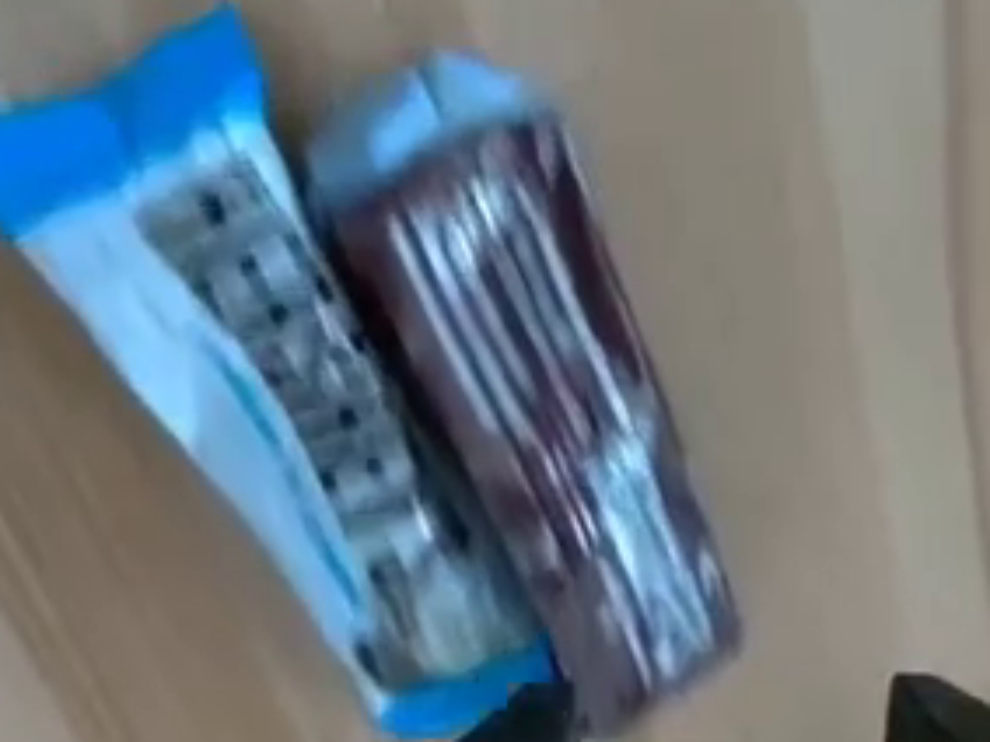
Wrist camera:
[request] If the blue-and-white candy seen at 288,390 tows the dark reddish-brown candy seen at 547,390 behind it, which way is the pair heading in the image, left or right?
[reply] left
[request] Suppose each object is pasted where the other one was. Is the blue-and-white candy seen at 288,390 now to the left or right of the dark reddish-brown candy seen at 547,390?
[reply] right
